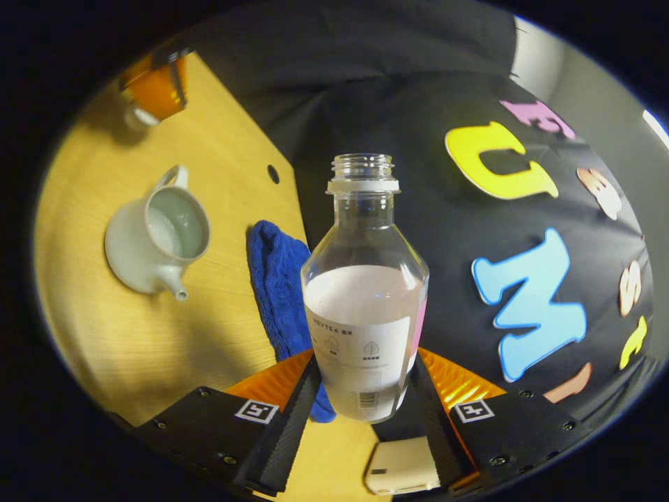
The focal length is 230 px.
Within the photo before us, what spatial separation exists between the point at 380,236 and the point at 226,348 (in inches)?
9.30

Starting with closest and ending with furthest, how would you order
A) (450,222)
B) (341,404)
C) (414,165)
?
(341,404), (450,222), (414,165)

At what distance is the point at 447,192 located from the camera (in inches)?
19.91

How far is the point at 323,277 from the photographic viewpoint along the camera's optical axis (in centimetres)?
8.7

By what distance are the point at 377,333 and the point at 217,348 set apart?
0.216m

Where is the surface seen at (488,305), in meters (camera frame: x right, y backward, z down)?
(0.342, -0.400, 0.138)

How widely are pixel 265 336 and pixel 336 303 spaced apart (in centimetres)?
26.2

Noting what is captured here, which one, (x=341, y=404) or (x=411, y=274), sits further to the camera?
(x=341, y=404)

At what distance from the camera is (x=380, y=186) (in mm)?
84

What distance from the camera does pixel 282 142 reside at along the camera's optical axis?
0.797m

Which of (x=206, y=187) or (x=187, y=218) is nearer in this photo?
(x=187, y=218)

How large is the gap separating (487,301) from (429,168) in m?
0.424

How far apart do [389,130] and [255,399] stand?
2.571ft

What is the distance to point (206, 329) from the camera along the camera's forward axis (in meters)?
0.206

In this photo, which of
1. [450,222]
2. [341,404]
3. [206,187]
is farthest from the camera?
[450,222]

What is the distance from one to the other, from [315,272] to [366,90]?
1041mm

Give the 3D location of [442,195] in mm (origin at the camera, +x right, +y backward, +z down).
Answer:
(271, -509, -165)

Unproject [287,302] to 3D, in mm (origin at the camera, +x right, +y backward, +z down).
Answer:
(-75, -336, 90)

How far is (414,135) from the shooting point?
22.80 inches

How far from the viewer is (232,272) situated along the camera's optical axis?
29.7 centimetres

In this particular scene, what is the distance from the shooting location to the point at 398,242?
89mm

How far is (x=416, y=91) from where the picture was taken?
0.651m

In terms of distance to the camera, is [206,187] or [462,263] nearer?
[206,187]
